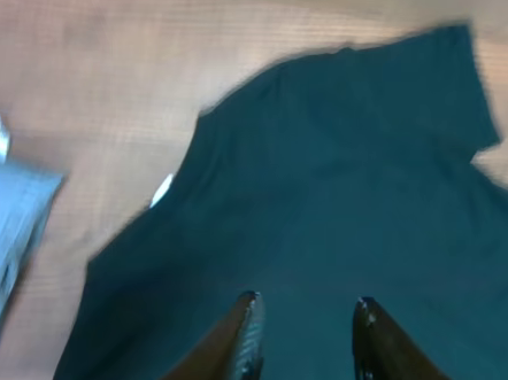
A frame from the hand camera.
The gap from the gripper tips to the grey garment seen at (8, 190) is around 29.5 cm.
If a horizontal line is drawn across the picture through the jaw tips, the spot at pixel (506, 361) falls below it.
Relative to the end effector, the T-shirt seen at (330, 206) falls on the right.
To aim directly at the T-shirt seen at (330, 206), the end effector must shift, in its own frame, down.
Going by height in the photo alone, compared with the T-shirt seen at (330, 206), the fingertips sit lower.
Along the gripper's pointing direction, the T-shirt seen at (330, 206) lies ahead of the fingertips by 26.6 cm.
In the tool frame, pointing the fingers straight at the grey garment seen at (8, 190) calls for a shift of 22.9 cm to the left and 5.9 cm down.
